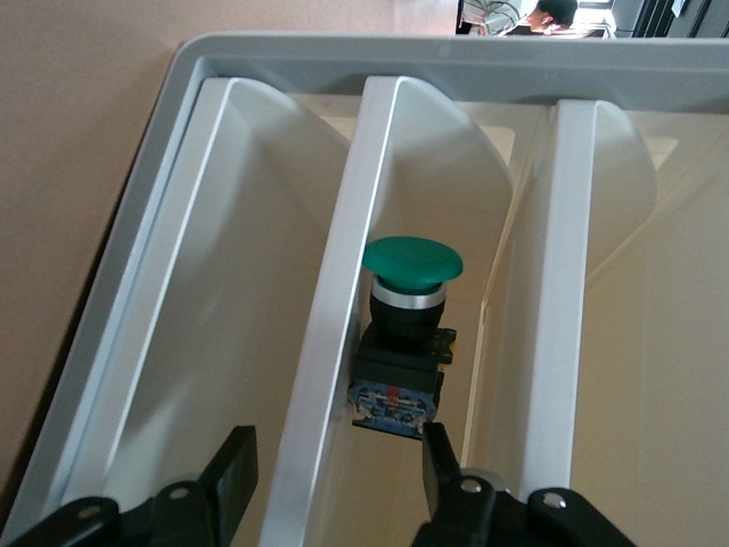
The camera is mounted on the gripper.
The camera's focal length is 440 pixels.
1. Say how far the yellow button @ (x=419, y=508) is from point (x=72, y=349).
no yellow button in view
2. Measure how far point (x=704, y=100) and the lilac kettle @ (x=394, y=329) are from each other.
no lilac kettle in view
3. Locate the button and estimate the distance from the camera (cm).
(x=402, y=343), 16.5 cm
